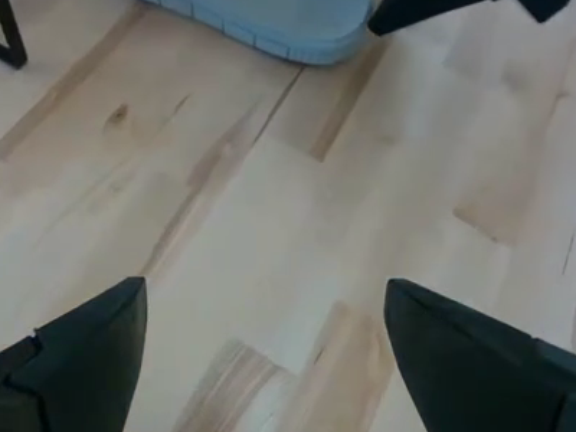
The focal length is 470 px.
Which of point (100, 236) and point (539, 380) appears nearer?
point (539, 380)

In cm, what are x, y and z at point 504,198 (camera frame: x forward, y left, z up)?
(34.1, -14.7, 1.2)

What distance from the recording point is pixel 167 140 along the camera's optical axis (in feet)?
0.961

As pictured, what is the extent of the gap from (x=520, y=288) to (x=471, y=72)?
0.177 meters

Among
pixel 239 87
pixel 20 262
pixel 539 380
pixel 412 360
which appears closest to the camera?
pixel 539 380

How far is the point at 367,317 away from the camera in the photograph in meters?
0.277

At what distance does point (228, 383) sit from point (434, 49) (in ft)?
1.007

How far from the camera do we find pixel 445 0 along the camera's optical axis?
1.034 ft

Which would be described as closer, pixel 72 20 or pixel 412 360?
pixel 412 360

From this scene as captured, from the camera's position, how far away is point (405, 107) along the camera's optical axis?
14.00 inches

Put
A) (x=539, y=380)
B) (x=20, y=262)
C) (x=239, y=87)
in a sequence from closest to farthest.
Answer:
(x=539, y=380)
(x=20, y=262)
(x=239, y=87)

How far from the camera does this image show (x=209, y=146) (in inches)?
11.75

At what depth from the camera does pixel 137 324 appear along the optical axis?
0.304ft

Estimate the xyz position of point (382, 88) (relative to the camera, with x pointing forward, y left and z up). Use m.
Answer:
(0.359, -0.069, 0.095)

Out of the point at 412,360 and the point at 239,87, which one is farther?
the point at 239,87

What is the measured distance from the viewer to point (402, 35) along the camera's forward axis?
0.395 m

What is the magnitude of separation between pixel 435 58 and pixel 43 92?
0.296m

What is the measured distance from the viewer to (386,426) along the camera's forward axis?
0.839 ft

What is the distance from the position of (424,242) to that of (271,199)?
10.1cm

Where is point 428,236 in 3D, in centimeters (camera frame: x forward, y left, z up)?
(31.1, -8.8, -1.3)

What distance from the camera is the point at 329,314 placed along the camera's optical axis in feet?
0.890

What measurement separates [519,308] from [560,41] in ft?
0.879

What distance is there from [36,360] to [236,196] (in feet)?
0.750
